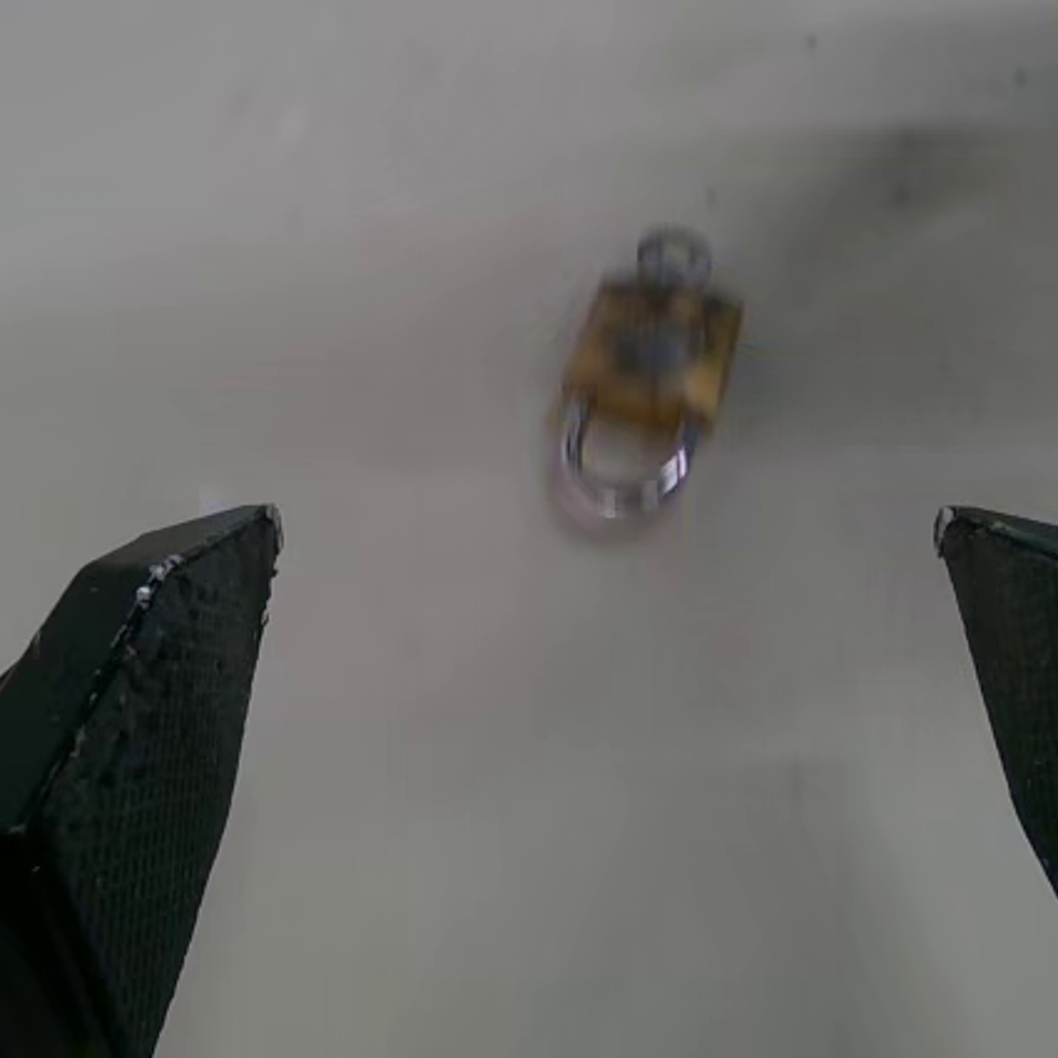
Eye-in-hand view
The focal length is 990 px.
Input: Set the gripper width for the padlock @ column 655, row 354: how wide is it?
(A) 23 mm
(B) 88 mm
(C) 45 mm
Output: A
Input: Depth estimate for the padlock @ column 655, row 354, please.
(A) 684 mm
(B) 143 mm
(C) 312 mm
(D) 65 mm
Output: B
